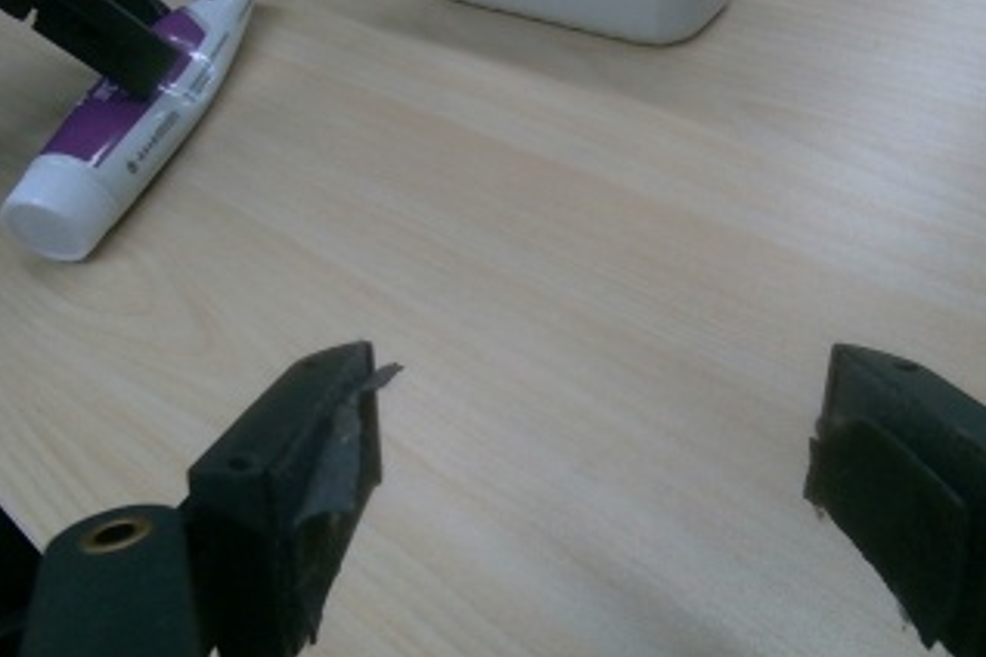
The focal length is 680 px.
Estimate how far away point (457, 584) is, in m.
0.15
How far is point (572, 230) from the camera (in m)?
0.22
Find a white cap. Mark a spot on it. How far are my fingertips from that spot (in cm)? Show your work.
Where the fingertips would meet: at (588, 376), depth ≈ 11.2 cm
White cap: at (60, 215), depth ≈ 21.4 cm
Forward = object depth − fingertip depth = 21.4 − 11.2 = 10.2 cm
Right of the fingertips ≈ -16.1 cm
Down from the fingertips ≈ -4.6 cm
Distance = √(forward² + right² + down²) = √(10.2² + (-16.1)² + (-4.6)²) = 19.6 cm
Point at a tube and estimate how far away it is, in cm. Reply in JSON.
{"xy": [122, 131], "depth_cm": 23.8}
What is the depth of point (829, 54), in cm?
27.5
